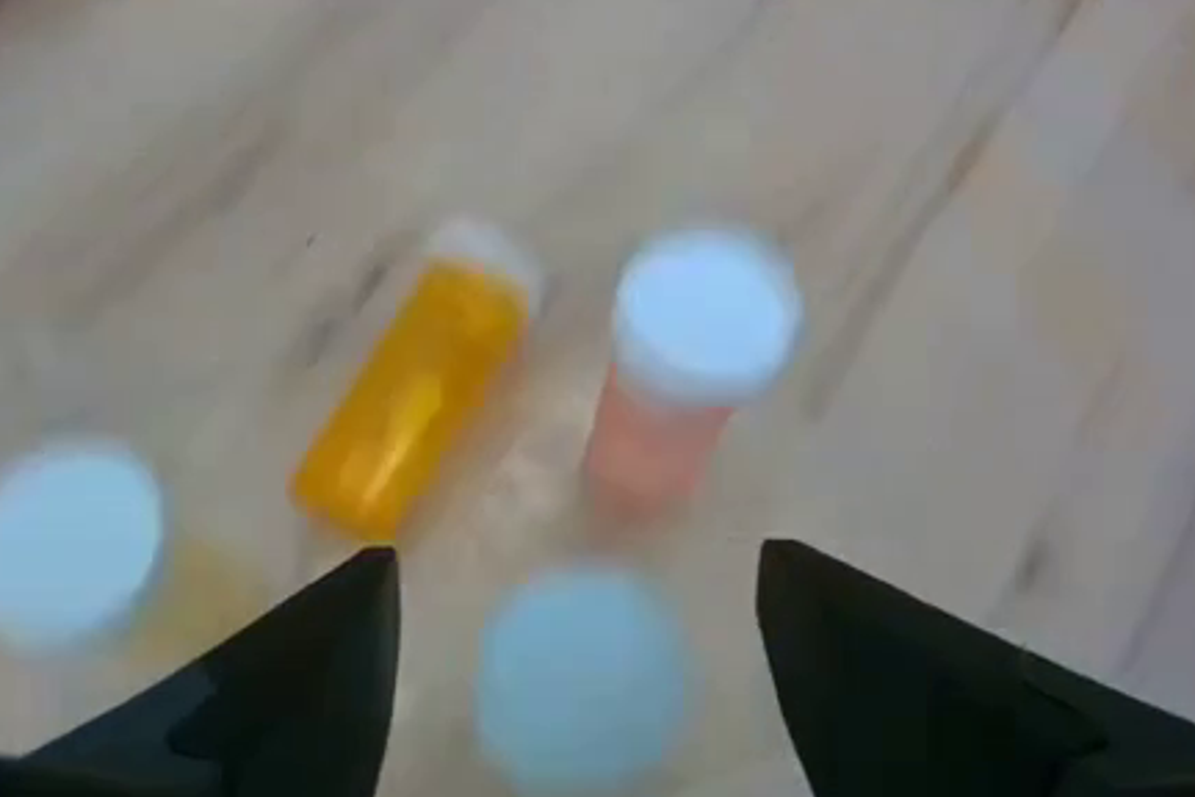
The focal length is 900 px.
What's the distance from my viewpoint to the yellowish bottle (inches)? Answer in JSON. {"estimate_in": 6.9}
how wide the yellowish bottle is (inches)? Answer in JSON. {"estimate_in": 0.9}
